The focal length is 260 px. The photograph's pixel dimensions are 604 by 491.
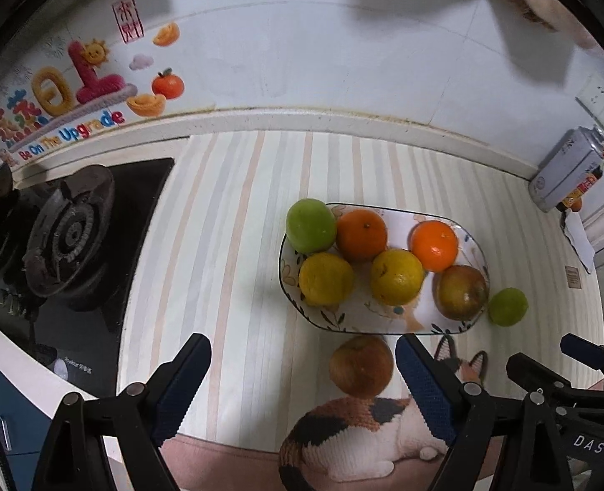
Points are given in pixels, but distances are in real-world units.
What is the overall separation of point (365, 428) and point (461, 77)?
0.505 m

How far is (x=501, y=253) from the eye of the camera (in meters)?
0.328

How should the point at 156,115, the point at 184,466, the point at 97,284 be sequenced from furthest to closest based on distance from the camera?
the point at 156,115 > the point at 97,284 > the point at 184,466

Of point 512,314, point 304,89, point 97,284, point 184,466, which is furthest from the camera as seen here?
point 304,89

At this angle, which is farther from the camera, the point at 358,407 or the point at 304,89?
the point at 304,89

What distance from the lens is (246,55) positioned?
0.294m

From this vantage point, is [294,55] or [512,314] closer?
[512,314]

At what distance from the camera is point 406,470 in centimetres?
20.1

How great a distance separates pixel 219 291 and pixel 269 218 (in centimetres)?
11.8

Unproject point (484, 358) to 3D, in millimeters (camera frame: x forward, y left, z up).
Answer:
(260, -253, -150)

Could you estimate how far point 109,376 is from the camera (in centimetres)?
24.1

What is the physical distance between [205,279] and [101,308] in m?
0.178

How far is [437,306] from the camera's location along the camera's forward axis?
0.283 meters

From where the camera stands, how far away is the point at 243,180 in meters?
0.372

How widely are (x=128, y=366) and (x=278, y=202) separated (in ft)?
1.015

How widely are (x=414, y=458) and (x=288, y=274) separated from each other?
11.16 inches

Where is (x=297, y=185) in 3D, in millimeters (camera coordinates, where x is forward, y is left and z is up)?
(368, 7, 88)

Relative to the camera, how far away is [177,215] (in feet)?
1.139

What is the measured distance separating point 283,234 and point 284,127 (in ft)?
0.682

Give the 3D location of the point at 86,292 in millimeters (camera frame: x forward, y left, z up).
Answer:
(287, 334, -65)

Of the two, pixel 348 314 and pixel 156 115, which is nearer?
pixel 348 314

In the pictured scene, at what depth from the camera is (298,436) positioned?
228mm

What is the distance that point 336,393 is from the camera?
251 millimetres
